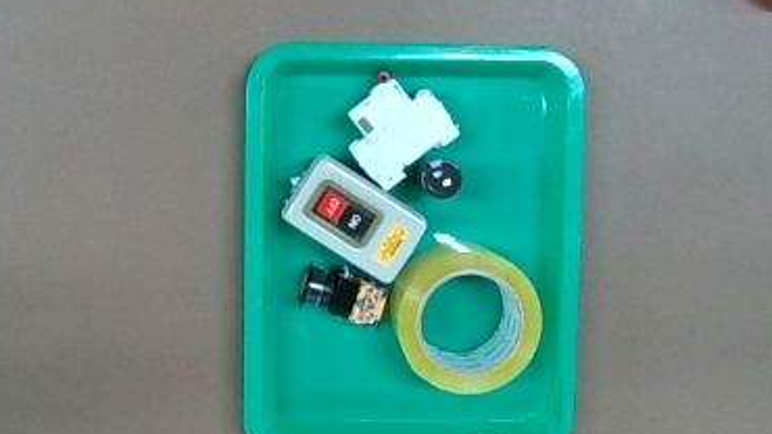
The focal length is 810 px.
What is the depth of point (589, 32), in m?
0.65
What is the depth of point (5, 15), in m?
0.65
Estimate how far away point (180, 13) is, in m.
0.65
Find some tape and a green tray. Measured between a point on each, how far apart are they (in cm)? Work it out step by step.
Tape: pixel (474, 372), depth ≈ 62.2 cm
Green tray: pixel (334, 395), depth ≈ 66.3 cm
Offset in the image plane ≈ 10.9 cm
Depth offset = 66.3 − 62.2 = 4.1 cm
Straight-line distance = √(offset in the image plane² + depth offset²) = √(10.9² + 4.1²) = 11.6 cm
